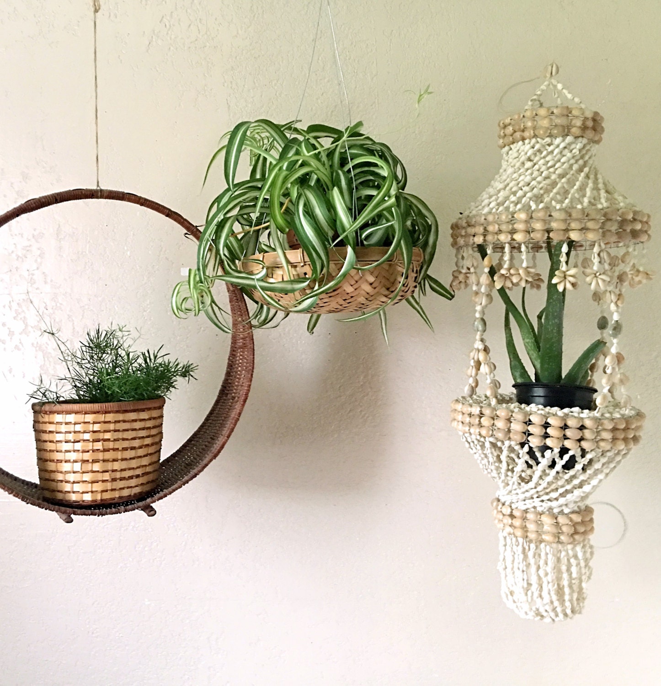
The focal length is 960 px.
Before I go further, how long is the wicker hanging basket near [352, 285]?
A) 15 inches
B) 5 inches
C) 9 inches
D) 3 inches
C

I'd like the real length of the shell flower ornament, please.
A) 15 inches
B) 96 inches
C) 51 inches
D) 27 inches
D

what depth is the black plastic pot near [558, 401] at
A) 66 inches
B) 47 inches
B

Give me the depth of the wicker hanging basket near [352, 285].
A) 90 inches
B) 23 inches
C) 45 inches
C

how wide the spider plant near [308, 212] is?
A) 11 inches
B) 5 inches
A

